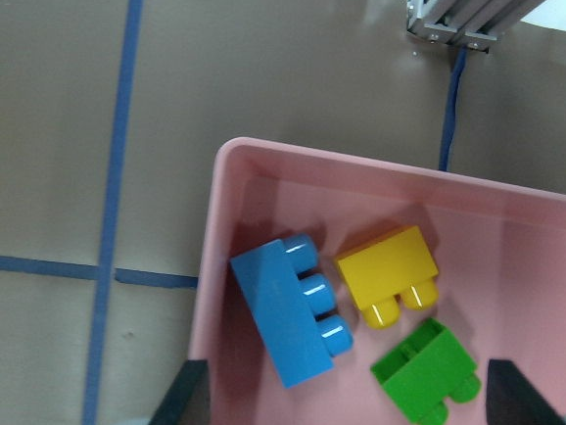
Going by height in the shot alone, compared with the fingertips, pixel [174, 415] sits lower.
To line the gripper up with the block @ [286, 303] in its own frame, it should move 3 cm left and 3 cm down.
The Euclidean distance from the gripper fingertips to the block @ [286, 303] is 15 cm.
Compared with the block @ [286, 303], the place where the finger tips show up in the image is lower.
